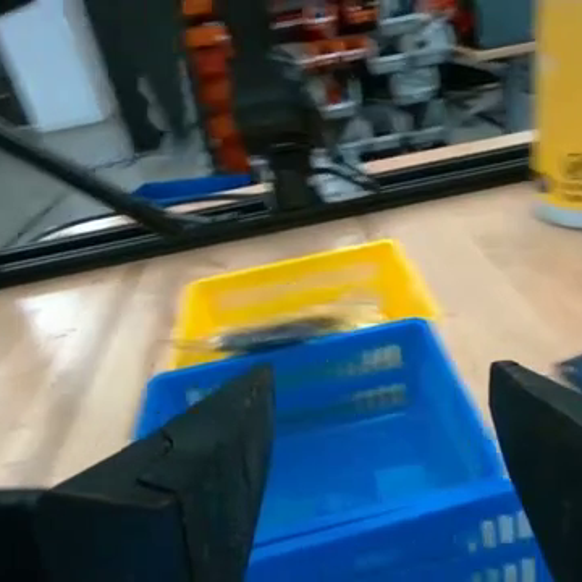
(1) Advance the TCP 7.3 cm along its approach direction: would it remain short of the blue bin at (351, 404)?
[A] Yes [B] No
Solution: [A]
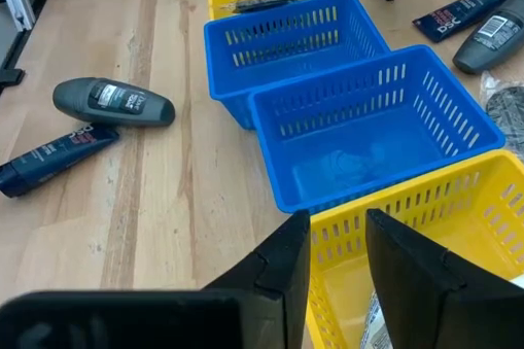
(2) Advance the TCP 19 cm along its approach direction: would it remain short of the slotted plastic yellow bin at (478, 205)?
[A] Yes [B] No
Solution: [B]
